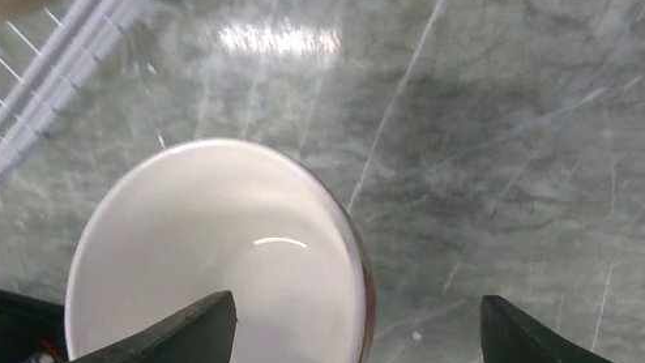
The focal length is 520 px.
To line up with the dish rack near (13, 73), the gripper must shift left.
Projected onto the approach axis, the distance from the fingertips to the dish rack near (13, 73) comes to 21.7 cm.
